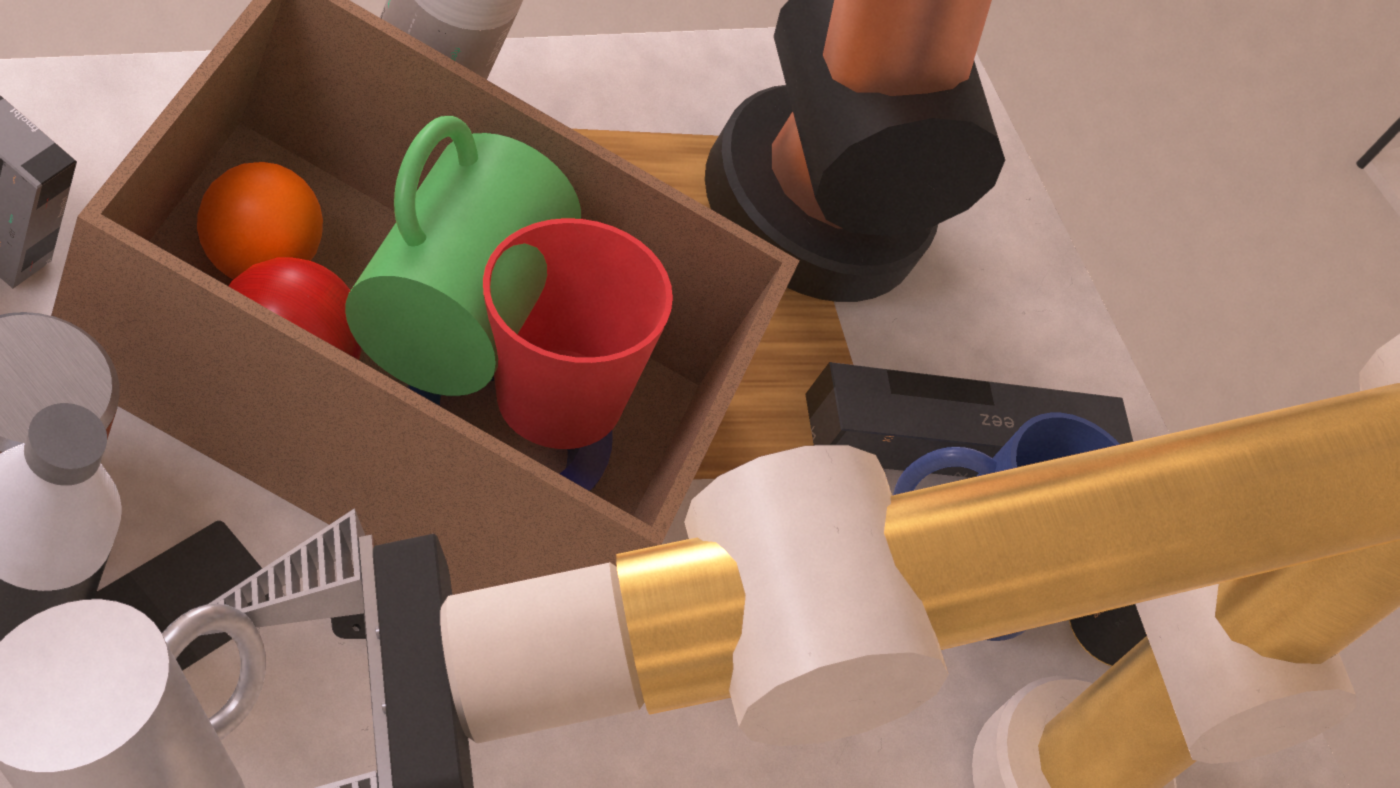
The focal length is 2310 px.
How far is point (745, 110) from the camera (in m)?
1.344
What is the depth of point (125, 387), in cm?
111.0
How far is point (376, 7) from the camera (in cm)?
238.6
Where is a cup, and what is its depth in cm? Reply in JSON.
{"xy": [578, 318], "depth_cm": 115.7}
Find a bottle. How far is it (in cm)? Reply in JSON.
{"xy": [54, 514], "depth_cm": 91.2}
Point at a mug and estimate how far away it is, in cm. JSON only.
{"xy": [449, 255], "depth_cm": 108.6}
